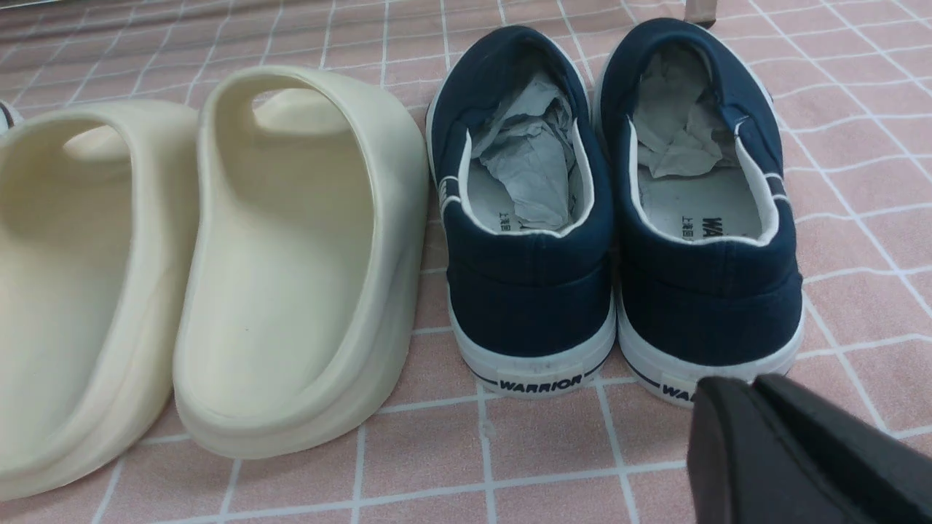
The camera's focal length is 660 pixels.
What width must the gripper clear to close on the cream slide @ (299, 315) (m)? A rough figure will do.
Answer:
0.10 m
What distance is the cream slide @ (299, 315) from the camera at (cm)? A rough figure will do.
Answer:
29 cm
